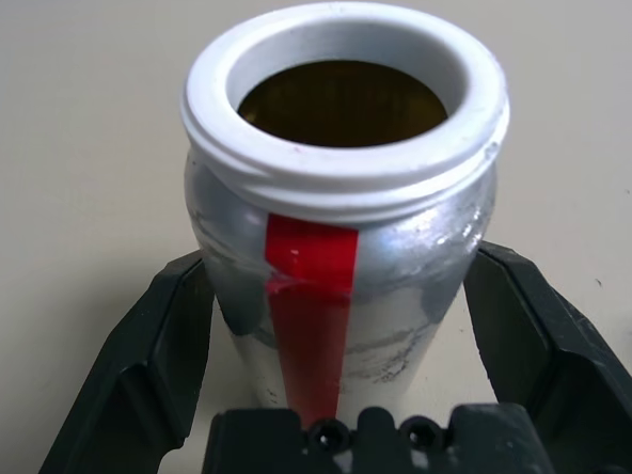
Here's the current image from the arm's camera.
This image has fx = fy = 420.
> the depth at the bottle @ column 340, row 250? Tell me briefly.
6.5 cm, roughly.
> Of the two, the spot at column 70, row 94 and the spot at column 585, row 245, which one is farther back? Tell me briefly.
It would be the spot at column 70, row 94.
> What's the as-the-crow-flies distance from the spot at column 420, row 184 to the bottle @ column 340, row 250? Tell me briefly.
roughly 1.5 cm
